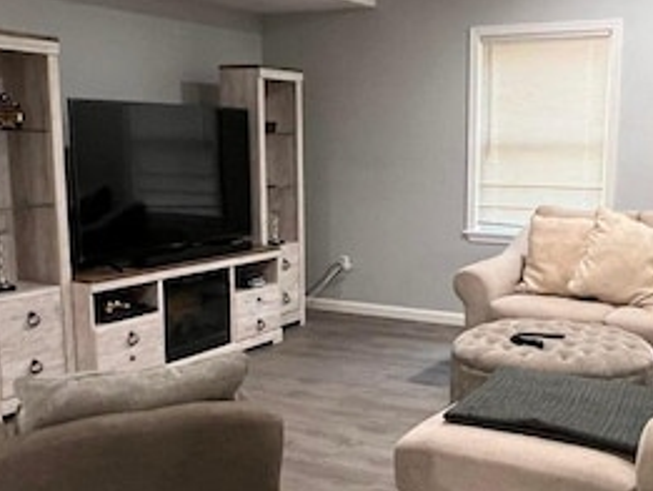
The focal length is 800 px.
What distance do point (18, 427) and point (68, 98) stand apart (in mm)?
2966

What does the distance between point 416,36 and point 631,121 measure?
63.4 inches

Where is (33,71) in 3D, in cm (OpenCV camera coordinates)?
(-137, -82, 409)

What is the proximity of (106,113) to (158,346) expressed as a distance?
126 centimetres

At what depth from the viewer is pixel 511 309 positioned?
3958 mm

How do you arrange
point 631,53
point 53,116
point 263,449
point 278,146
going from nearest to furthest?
point 263,449
point 53,116
point 631,53
point 278,146

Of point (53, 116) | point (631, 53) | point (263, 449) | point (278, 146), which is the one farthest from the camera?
point (278, 146)

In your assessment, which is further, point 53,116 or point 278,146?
point 278,146

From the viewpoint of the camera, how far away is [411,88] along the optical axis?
565 cm

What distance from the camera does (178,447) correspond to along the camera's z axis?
5.78 feet

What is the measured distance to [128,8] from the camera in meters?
5.16

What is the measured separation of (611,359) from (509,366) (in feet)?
1.40

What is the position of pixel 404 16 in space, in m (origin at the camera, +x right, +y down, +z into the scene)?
(0.56, -1.57, 5.61)

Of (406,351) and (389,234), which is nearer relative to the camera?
(406,351)

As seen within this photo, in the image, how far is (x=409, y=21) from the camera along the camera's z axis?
18.4 feet

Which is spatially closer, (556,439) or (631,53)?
(556,439)

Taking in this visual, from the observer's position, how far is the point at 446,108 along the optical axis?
5.53m

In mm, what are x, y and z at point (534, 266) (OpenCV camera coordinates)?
(1155, 119, 4287)

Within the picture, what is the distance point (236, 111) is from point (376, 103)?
113cm

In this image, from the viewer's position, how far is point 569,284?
4.15 meters

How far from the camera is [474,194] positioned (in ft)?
17.9

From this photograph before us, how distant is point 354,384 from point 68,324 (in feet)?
4.82

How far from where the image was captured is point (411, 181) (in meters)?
5.72
